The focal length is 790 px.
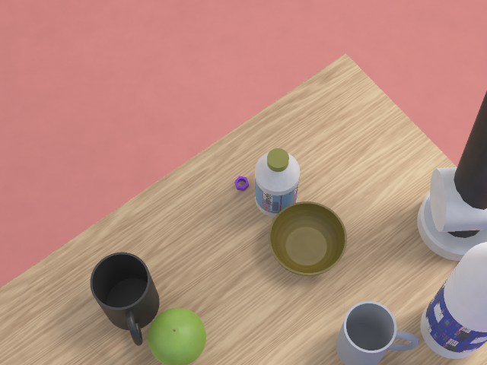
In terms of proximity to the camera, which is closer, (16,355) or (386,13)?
(16,355)

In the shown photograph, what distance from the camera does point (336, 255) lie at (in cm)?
113.5

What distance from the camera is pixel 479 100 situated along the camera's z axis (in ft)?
6.960

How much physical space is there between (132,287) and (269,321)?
0.670 ft

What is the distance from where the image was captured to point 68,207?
2.014 metres

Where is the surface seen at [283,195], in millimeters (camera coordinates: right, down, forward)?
(56, 19, 1113)

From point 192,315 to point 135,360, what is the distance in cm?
11.3

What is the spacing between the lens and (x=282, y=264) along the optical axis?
1.111m

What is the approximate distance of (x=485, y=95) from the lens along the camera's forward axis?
901 mm

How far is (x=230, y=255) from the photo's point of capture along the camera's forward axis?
1161 mm

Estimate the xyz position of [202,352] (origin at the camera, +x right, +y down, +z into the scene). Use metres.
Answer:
(-0.056, 0.231, 1.070)

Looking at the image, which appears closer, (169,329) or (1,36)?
(169,329)

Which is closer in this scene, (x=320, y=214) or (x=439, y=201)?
(x=439, y=201)

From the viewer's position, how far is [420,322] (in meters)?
1.115

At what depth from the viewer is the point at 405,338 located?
1.010m

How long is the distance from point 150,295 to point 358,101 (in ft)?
1.537

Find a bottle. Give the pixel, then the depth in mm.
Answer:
(276, 182), 1090 mm

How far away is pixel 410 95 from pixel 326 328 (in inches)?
45.63
